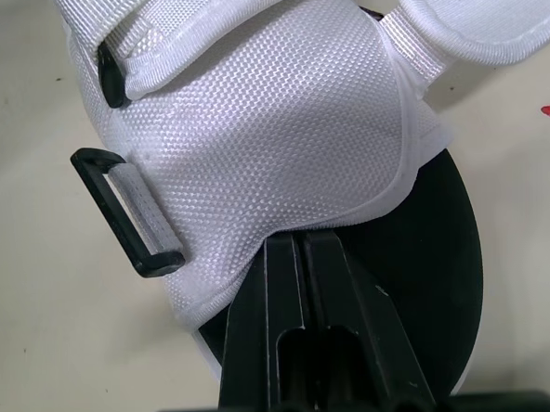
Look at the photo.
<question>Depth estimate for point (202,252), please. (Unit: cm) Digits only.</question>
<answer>9</answer>
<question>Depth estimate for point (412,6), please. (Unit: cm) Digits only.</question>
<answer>9</answer>
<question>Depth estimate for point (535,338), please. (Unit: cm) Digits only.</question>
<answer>11</answer>
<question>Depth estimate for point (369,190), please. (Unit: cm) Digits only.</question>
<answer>9</answer>
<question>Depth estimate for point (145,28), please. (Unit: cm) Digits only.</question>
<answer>8</answer>
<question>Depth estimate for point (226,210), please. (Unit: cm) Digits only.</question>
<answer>9</answer>
